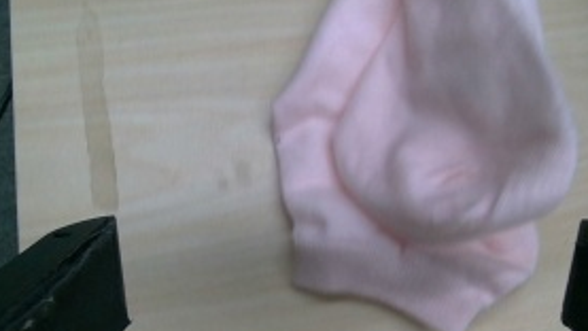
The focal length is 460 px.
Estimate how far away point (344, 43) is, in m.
0.194
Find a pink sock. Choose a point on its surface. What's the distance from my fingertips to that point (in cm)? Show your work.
Where the fingertips would meet: pixel (340, 240), depth: about 11.4 cm
Pink sock: pixel (425, 136), depth: about 18.7 cm
Forward = object depth - fingertip depth = 18.7 - 11.4 = 7.3 cm
Right of the fingertips: about 4.1 cm
Down from the fingertips: about -3.7 cm
Total distance = sqrt(forward^2 + right^2 + down^2) = sqrt(7.3^2 + 4.1^2 + (-3.7)^2) = 9.2 cm
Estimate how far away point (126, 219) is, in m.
0.172
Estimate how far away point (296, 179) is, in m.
0.180
